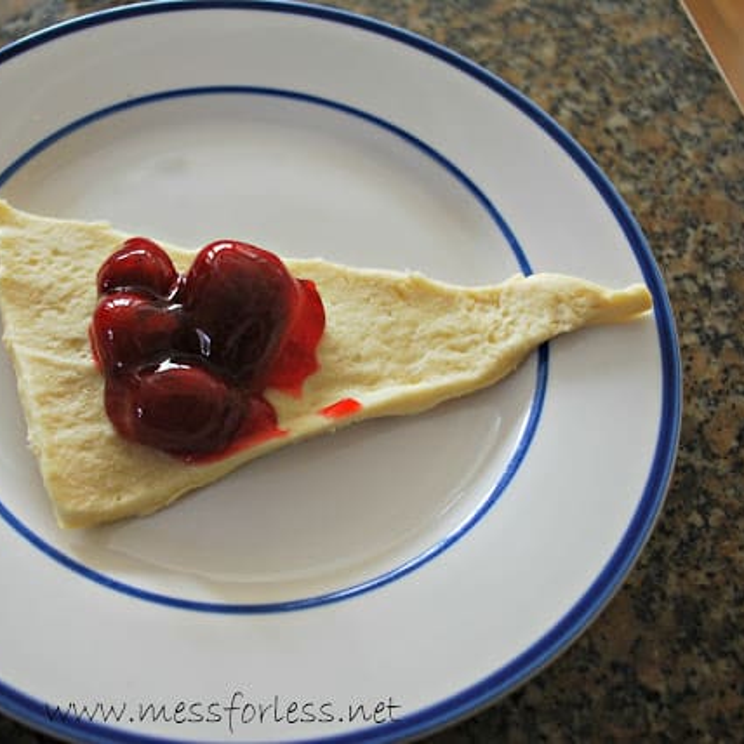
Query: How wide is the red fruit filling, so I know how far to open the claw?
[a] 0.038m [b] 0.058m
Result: b
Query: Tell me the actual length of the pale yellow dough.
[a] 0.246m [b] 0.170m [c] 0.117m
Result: b
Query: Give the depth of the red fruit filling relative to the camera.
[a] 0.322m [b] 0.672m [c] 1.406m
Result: a
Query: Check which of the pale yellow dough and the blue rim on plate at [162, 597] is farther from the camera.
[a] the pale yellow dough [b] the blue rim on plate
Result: a
